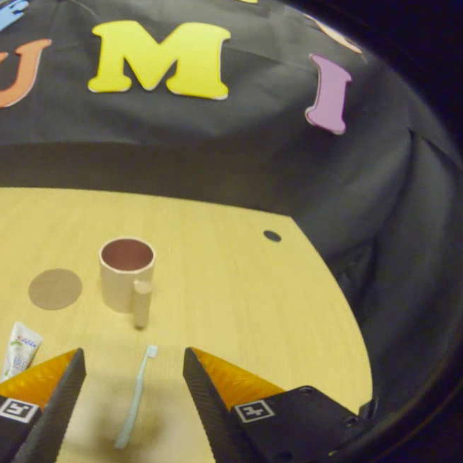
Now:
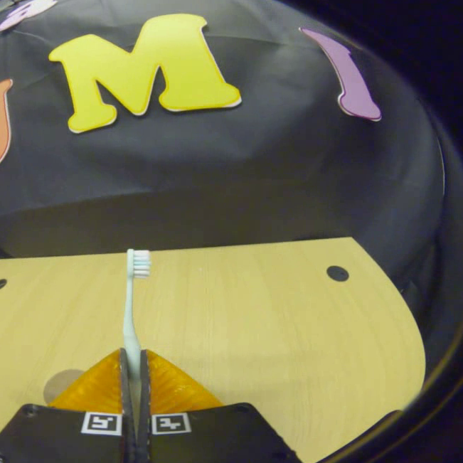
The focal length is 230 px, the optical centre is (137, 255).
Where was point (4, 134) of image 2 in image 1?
[27, 81]
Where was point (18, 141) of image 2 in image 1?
[38, 89]
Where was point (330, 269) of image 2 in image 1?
[266, 232]
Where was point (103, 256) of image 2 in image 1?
[82, 191]
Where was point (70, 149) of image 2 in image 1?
[82, 102]
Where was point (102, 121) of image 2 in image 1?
[117, 87]
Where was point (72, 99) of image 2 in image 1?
[98, 66]
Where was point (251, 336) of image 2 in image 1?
[197, 256]
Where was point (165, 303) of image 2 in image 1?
[133, 227]
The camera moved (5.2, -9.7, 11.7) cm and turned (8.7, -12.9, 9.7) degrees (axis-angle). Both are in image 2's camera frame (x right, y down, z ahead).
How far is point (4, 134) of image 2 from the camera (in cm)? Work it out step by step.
Match in image 1: (27, 81)
Lens distortion: too large to triangulate
Depth ≈ 45.9 cm
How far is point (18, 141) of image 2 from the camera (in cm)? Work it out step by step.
Match in image 1: (38, 89)
Lens distortion: too large to triangulate
Depth ≈ 46.4 cm
